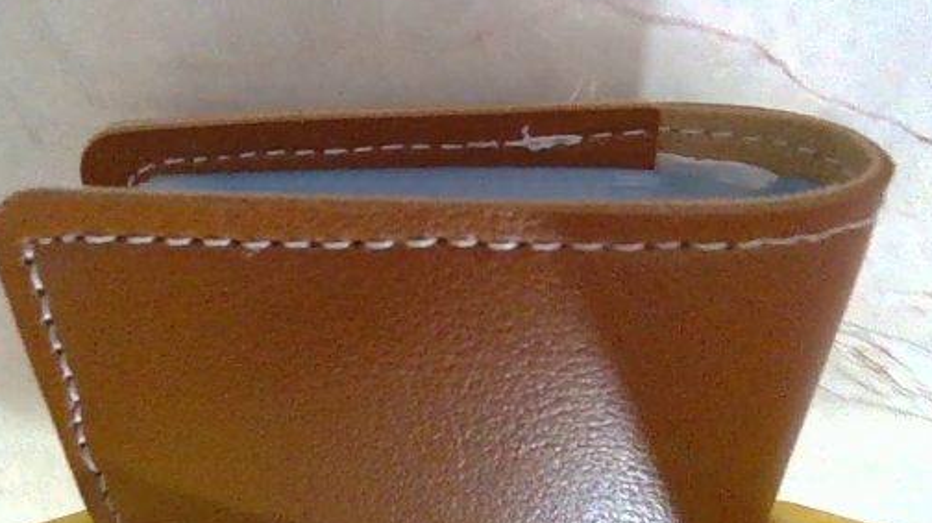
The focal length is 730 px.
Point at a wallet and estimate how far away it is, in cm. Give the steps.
Pixel: (428, 396)
Opposite edges: (49, 406), (805, 406)
Span in pixels = 805 − 49 = 756 px
Actual span ≈ 6.8 cm
Depth = focal length × actual span / span in pixels = 730 × 6.8 / 756 = 6.6 cm
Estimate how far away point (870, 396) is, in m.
0.10
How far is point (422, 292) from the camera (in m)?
0.06
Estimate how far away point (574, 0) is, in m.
0.08
